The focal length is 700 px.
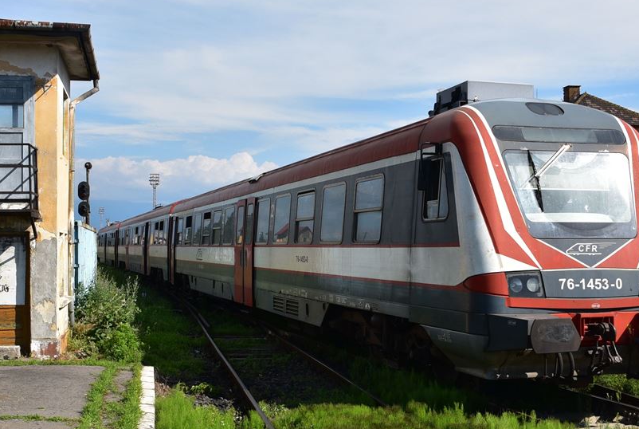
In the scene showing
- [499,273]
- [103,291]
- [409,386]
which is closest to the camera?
[499,273]

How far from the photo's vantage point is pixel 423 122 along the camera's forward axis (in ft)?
28.6

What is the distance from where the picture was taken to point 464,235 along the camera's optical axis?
7.46 m

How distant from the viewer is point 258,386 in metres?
9.72

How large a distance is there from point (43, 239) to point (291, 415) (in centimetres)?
602

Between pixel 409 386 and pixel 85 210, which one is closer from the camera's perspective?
pixel 409 386

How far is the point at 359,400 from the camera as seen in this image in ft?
27.8

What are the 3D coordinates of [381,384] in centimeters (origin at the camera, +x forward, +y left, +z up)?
(888, -78, -215)

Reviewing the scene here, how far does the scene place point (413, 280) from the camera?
8422 millimetres

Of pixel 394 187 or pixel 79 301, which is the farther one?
pixel 79 301

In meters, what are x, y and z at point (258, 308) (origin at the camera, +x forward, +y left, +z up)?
(15.99, 1.40, -2.16)

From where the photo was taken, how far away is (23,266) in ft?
37.7

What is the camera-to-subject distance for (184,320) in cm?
1675

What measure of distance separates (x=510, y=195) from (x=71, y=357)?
7.91m

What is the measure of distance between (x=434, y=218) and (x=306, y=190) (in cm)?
433

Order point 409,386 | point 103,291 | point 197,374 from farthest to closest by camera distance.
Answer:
point 103,291, point 197,374, point 409,386

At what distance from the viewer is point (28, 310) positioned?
452 inches

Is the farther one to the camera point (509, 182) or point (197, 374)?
point (197, 374)

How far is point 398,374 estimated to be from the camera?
29.8 ft

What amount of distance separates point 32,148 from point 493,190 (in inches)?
300

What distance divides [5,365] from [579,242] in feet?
27.5

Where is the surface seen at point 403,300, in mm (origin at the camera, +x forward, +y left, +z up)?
(8633, -1022, -1049)

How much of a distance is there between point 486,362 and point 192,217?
1481cm
